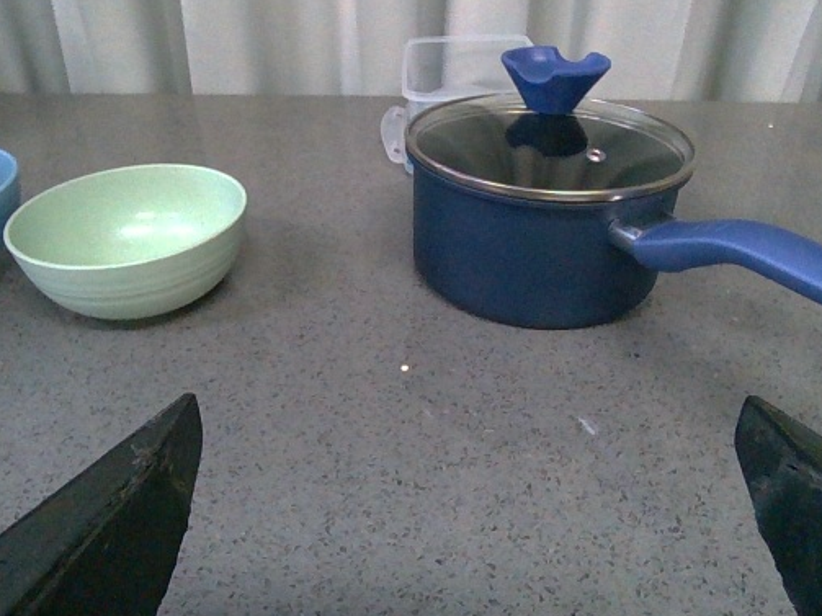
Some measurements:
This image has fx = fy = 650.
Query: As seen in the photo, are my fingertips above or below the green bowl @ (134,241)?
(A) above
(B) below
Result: B
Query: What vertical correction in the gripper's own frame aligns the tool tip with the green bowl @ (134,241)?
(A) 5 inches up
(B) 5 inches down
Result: B
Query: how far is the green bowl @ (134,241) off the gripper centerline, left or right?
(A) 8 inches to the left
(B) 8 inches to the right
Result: A
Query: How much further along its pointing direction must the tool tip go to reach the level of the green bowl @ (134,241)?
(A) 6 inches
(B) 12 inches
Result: B
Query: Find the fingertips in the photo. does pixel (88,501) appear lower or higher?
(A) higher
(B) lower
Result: B
